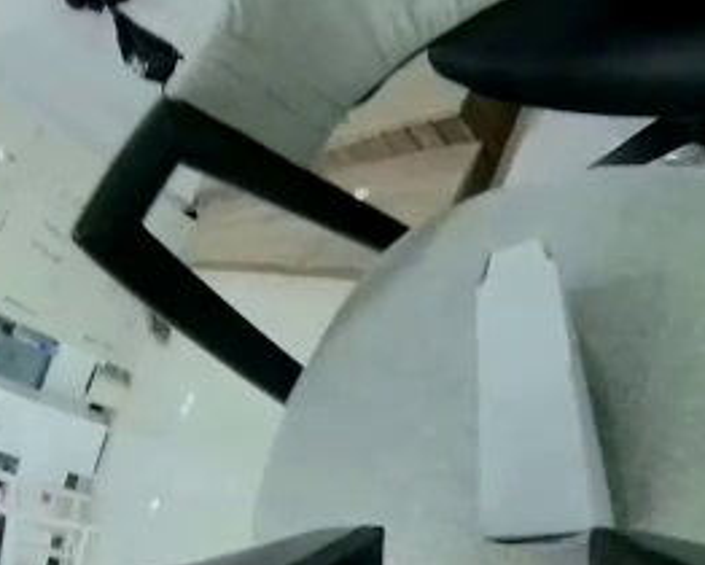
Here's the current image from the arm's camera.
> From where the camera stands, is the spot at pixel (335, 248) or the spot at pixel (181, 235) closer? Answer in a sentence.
It looks like the spot at pixel (335, 248) is nearer.
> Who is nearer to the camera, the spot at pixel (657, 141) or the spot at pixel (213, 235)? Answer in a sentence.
The spot at pixel (657, 141) is closest.
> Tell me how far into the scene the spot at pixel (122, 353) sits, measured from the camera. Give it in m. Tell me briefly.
Close to 2.16 m.
